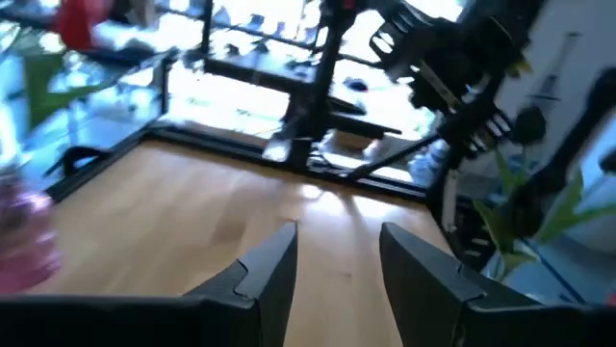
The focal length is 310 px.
1. Check the wrist cam and decide if the hand goes up or down to aim at the red tulip near (x=82, y=13).
Options: up | down
up
2. Determine if the red tulip near (x=82, y=13) is positioned left of the end effector.
Options: Yes | No
Yes
3. How far forward must the end effector still travel before its fingertips draw even with the red tulip near (x=82, y=13)?
Options: 34.2 cm | 18.2 cm | 64.5 cm | 9.6 cm
18.2 cm
